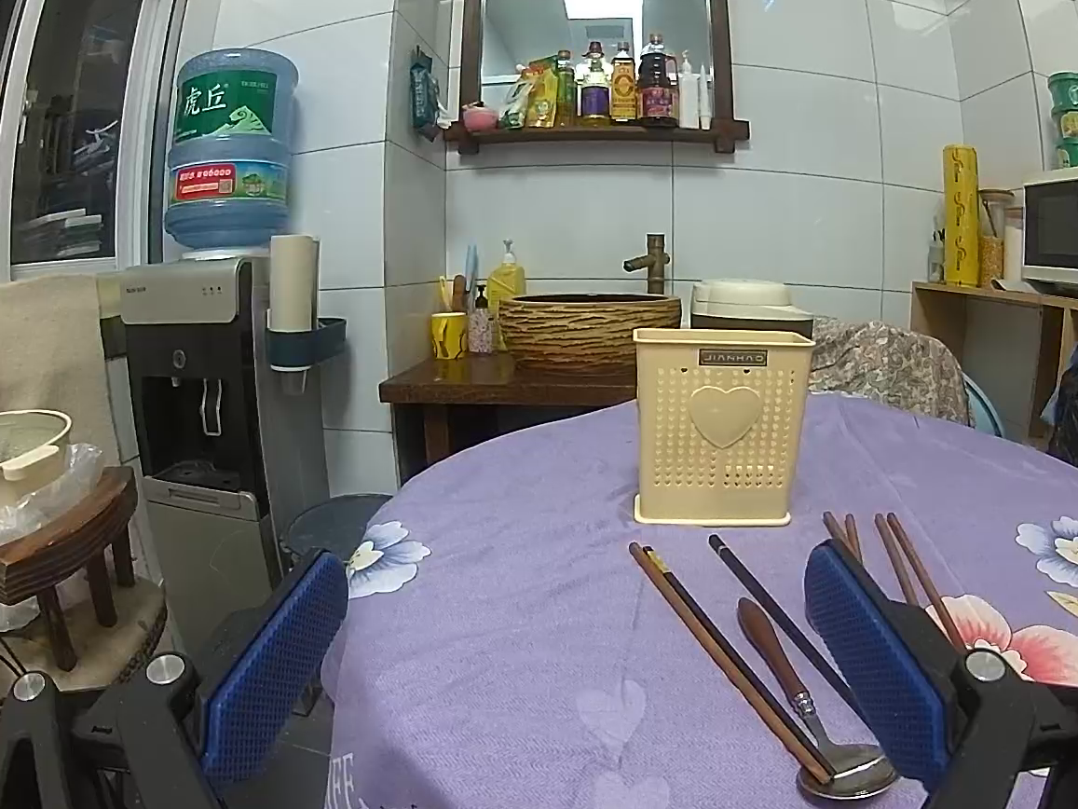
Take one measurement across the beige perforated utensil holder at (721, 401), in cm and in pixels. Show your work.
Real size: about 12.9 cm
Edge pixels: (639, 427), (800, 427)
Apparent size = 800 - 639 = 161 px
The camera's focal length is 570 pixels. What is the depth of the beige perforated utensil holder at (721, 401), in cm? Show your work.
Distance from the camera = focal length * real size / apparent size = 570 * 12.9 / 161 = 45.7 cm
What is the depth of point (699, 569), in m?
0.386
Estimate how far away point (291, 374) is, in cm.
91.7
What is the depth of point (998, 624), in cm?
27.1
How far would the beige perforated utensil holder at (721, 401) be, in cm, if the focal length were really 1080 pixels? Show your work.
Distance from the camera = focal length * real size / apparent size = 1080 * 12.9 / 161 = 86.5 cm
